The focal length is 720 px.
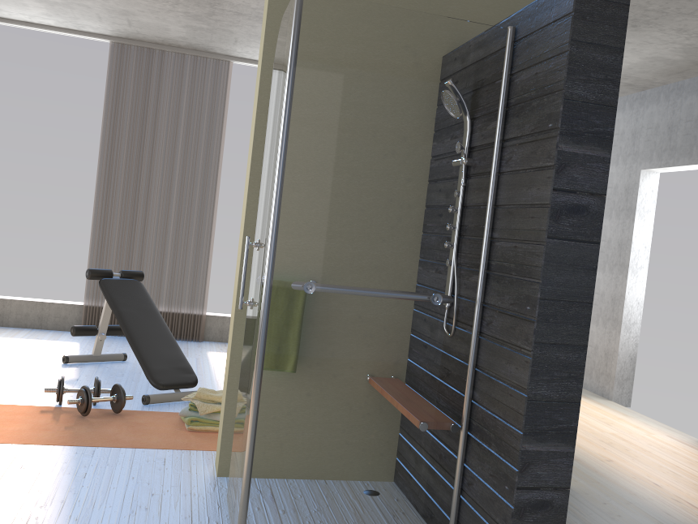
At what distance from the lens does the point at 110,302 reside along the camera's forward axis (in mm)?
5113

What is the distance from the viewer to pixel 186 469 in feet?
11.5

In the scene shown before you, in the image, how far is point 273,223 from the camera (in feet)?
8.43

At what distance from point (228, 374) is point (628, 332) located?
13.8 ft

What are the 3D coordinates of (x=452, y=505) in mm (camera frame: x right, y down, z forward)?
(404, 947, 2796)

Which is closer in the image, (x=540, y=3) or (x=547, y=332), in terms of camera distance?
(x=547, y=332)

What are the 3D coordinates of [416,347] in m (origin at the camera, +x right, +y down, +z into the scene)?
(0.25, 0.32, 2.72)

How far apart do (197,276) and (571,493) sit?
4295 mm

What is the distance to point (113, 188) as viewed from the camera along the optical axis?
22.2 ft

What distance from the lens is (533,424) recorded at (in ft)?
7.84

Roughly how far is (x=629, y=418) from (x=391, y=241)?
153 inches

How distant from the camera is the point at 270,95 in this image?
10.1ft

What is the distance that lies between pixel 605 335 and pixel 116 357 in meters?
4.26

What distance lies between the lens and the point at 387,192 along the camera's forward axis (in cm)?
266

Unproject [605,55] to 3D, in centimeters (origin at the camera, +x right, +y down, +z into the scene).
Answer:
(85, -68, 236)

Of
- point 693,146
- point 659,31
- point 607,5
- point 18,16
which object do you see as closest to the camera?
point 607,5

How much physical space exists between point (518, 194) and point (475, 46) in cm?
59

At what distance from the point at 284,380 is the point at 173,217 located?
4607mm

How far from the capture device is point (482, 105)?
2717mm

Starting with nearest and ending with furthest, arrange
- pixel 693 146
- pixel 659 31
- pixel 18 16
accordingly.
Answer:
pixel 659 31
pixel 693 146
pixel 18 16

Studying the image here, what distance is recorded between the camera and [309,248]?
2.60 m

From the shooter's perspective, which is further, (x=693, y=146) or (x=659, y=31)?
(x=693, y=146)

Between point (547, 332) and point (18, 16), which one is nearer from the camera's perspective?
point (547, 332)
